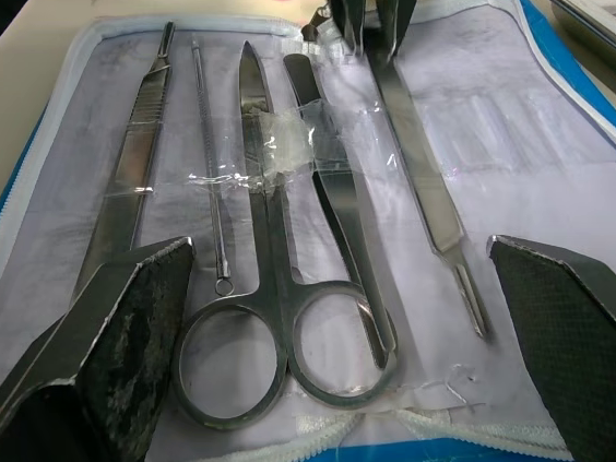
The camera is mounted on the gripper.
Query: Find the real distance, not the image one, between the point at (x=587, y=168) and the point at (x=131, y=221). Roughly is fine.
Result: 12 centimetres
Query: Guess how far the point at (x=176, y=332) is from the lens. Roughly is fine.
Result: Around 9 centimetres.
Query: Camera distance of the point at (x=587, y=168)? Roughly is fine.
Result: The depth is 12 centimetres.
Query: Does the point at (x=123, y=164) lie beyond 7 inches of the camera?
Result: no
